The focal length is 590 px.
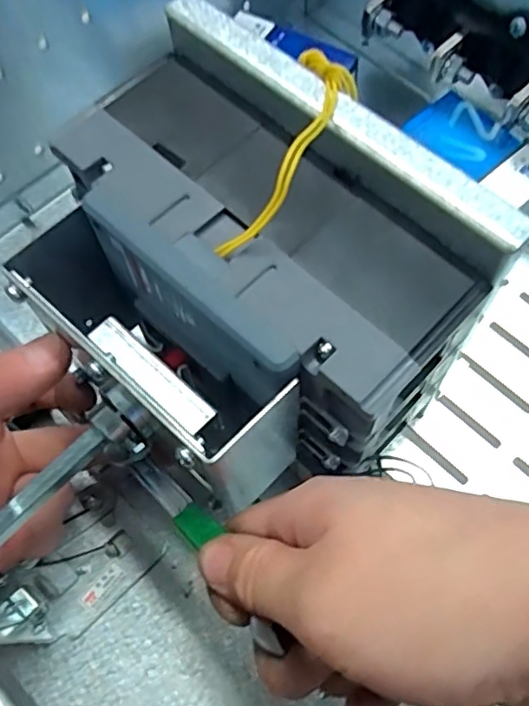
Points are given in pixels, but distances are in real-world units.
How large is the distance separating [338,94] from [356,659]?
18.5 centimetres

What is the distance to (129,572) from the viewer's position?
0.953 ft

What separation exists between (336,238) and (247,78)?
0.237 ft

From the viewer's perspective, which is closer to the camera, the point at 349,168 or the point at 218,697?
the point at 349,168

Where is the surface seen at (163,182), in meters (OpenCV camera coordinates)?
(-0.036, -0.061, 0.227)

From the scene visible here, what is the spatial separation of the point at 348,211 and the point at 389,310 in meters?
0.043

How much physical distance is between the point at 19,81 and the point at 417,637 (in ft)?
1.093

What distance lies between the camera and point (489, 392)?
12.94 inches

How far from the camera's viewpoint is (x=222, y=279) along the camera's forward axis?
0.208 meters

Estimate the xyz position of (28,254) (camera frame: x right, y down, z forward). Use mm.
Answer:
(-86, -35, 227)

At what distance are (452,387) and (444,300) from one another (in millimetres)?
140

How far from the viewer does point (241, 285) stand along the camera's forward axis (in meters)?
0.208

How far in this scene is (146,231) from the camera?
220 millimetres

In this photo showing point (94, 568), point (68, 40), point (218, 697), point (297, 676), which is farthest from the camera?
point (68, 40)

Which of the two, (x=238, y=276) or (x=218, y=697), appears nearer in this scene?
(x=238, y=276)

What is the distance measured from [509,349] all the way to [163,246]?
21.9 cm

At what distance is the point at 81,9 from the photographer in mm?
343

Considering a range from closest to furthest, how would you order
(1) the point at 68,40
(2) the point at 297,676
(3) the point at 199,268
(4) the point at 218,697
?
(2) the point at 297,676, (3) the point at 199,268, (4) the point at 218,697, (1) the point at 68,40

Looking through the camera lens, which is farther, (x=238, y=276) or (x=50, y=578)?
(x=50, y=578)

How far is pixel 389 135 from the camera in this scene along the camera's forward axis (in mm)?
212

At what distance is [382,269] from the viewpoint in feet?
0.686

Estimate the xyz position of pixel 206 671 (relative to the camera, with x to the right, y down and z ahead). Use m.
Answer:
(-0.027, 0.151, 0.269)

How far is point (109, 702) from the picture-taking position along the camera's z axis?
0.265 meters
